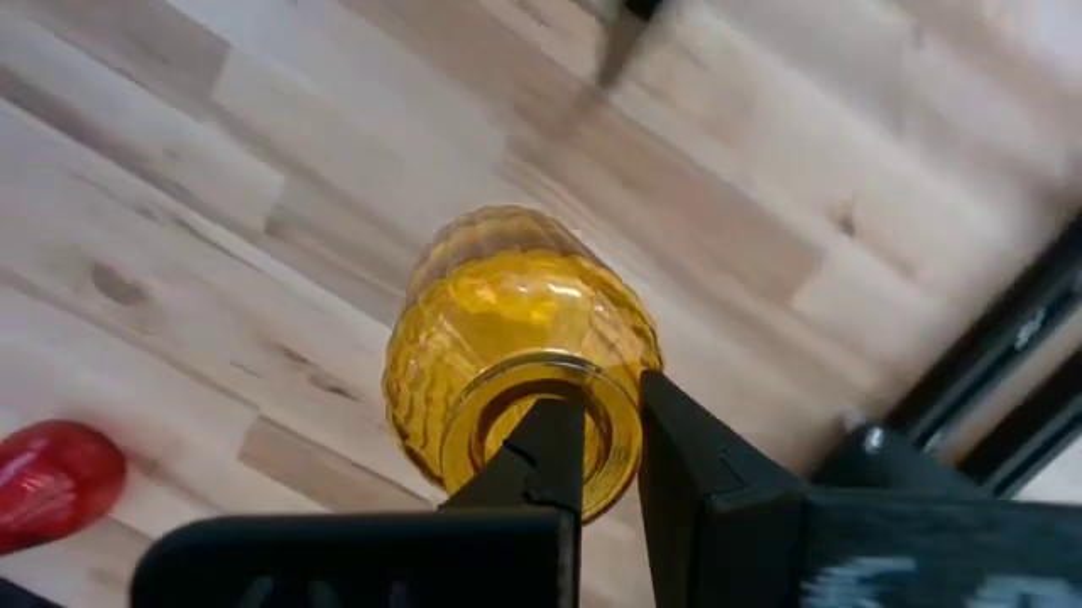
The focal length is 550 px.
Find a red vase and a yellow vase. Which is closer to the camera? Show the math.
Red vase: pixel (61, 461), depth ≈ 30.6 cm
Yellow vase: pixel (524, 326), depth ≈ 10.3 cm
Comparison: 10.3 < 30.6
Answer: yellow vase
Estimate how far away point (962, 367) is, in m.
0.286
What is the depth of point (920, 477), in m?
0.283
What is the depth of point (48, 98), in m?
0.278
